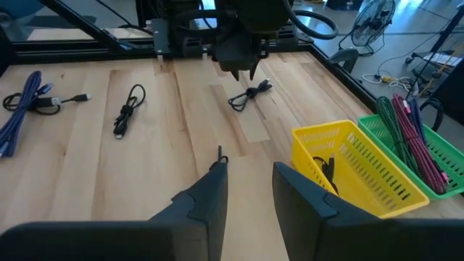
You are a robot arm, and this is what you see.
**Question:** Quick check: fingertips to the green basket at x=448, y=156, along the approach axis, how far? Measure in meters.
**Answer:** About 0.23 m

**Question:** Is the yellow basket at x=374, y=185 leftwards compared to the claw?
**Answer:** No

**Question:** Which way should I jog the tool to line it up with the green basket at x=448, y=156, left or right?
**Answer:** Right

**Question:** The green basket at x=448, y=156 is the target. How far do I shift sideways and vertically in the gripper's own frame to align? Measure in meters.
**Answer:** Right by 0.32 m and down by 0.11 m

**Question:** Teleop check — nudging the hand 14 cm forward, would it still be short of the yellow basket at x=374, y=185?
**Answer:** Yes

